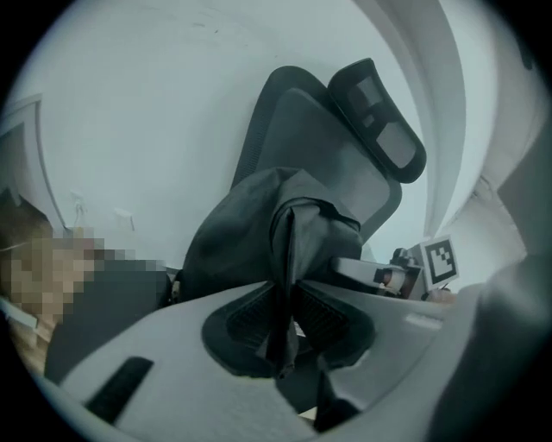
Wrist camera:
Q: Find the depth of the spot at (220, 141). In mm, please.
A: 208 millimetres
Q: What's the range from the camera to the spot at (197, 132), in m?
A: 0.190 metres
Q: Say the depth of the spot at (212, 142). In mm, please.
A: 207 millimetres
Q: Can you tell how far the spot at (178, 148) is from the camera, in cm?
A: 19.3 centimetres
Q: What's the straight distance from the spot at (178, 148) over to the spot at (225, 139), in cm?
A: 9.4 centimetres
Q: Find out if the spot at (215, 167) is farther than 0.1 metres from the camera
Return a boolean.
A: true
